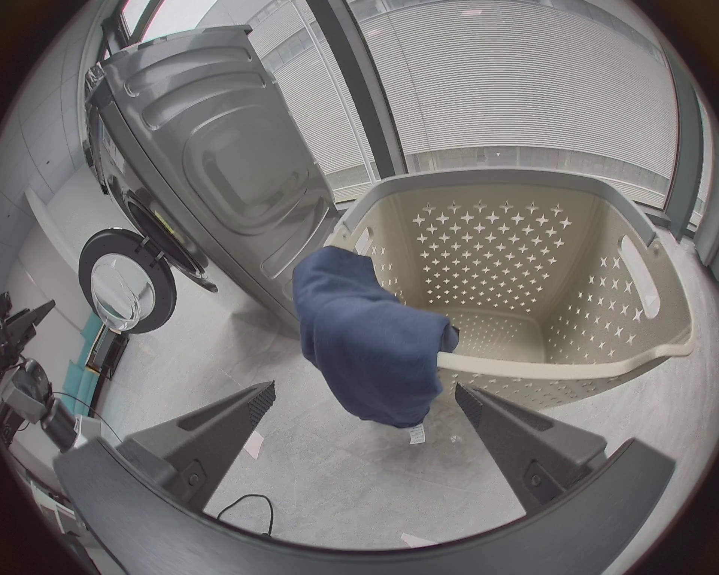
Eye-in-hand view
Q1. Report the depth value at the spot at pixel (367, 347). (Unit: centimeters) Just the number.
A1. 11.4

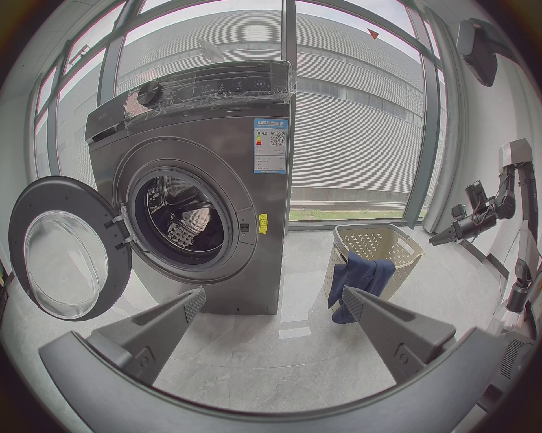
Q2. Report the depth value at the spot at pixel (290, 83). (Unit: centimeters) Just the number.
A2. 21.7

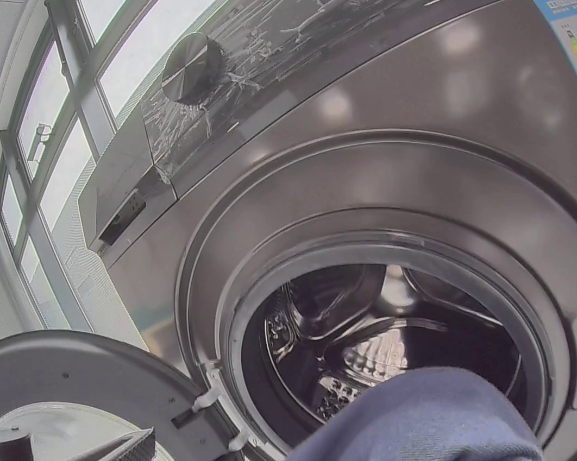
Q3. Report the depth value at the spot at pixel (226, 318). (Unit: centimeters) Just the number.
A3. 27.4

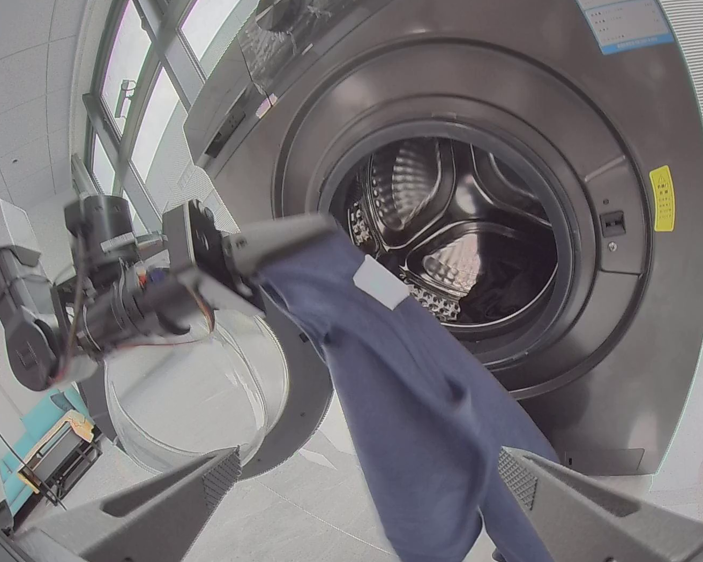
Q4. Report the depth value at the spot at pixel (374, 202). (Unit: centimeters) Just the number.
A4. 63.4

